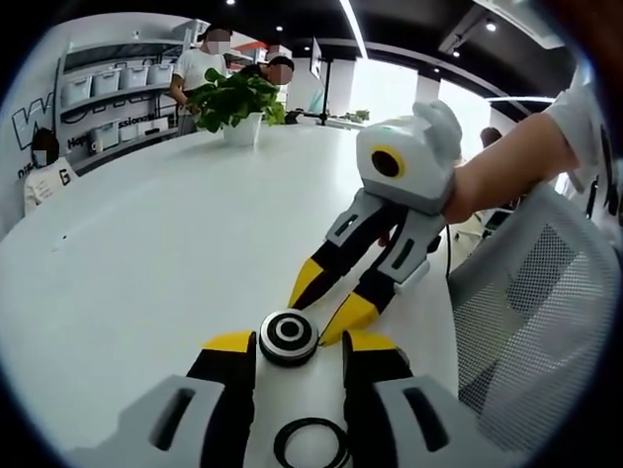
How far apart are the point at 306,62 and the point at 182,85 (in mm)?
4796

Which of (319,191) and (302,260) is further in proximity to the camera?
(319,191)

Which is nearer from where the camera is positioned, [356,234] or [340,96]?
[356,234]

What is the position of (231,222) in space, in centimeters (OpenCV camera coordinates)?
(-11.2, -1.7, 28.1)

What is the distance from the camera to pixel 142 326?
130 millimetres

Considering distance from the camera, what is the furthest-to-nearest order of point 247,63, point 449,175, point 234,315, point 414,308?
point 247,63 > point 414,308 > point 234,315 > point 449,175

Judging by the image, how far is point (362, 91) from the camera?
4262mm

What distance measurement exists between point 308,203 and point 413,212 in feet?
0.702

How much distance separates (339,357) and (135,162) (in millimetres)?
875

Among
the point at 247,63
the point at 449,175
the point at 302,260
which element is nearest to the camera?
the point at 449,175

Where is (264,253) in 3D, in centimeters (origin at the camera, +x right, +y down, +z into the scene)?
(-5.3, 2.2, 23.3)

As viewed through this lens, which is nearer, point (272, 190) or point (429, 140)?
point (429, 140)

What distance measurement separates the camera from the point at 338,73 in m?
4.211

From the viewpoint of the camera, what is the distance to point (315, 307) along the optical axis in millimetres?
181

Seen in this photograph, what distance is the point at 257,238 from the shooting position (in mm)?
255

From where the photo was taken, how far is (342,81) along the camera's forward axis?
4283 mm

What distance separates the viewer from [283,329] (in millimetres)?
138

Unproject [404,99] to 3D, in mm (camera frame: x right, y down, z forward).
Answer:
(2319, -3330, 4023)

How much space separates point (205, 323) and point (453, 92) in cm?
606.1

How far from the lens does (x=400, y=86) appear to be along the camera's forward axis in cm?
389.6

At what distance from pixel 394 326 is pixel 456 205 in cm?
12.8

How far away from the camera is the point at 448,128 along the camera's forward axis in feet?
0.362

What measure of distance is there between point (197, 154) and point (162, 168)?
0.488 ft
